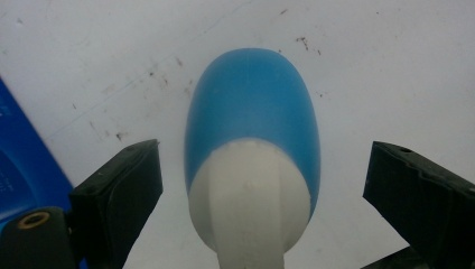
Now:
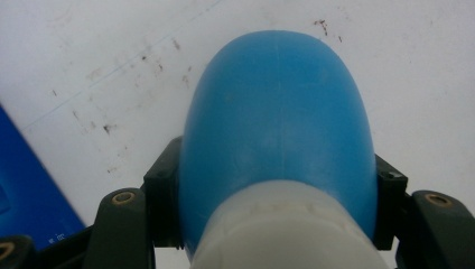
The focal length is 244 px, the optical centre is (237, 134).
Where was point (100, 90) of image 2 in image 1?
[113, 102]
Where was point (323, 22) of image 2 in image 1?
[303, 39]
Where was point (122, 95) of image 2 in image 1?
[133, 107]
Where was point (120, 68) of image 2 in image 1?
[131, 84]
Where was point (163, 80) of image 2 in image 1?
[167, 92]
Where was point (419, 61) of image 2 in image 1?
[389, 68]
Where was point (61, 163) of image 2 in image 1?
[78, 168]
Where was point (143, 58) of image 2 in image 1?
[151, 74]
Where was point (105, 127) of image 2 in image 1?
[118, 135]
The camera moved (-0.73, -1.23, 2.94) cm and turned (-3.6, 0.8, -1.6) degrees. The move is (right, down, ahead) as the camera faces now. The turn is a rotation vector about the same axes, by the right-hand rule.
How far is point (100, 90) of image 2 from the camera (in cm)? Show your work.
Same point in image 1: (113, 102)
Lens distortion: small
Without the rotation = (113, 102) rotated by (3.6, -0.8, 1.6) degrees = (108, 82)
Shift in x = 108 - 100 = 8 px, too small to triangulate
Depth by eye ≈ 22.3 cm
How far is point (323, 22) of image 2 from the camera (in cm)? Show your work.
Same point in image 1: (303, 39)
Lens distortion: small
Without the rotation = (303, 39) rotated by (3.6, -0.8, 1.6) degrees = (304, 23)
Shift in x = 304 - 323 = -19 px
Pixels from centre = 304 - 237 = 67 px
Depth = (focal length * move right - pixels from centre * move ahead) / shift = (244 * (-0.73) - 67 * 2.94) / (-19) = (-178.12 - 196.98) / (-19) = -375.1 / (-19) = 19.7 cm
